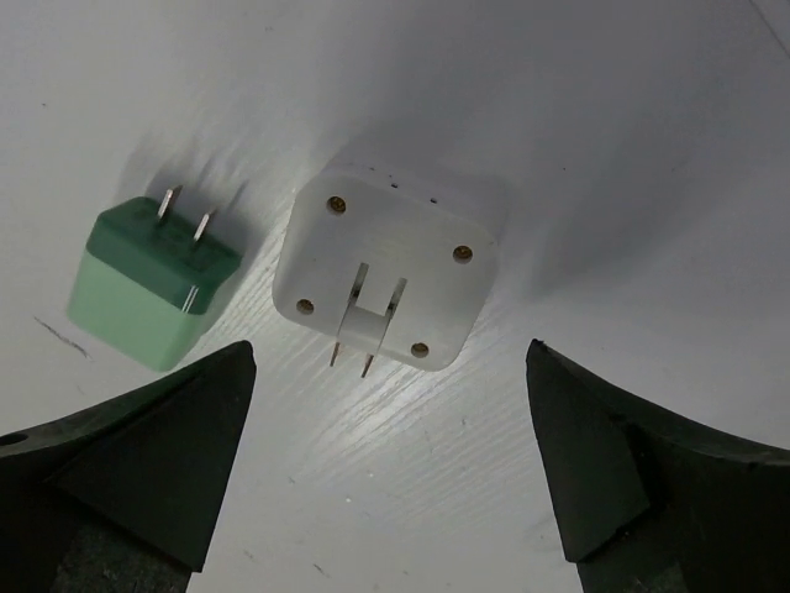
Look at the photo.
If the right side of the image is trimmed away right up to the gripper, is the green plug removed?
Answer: no
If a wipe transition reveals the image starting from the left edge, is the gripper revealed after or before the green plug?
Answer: after
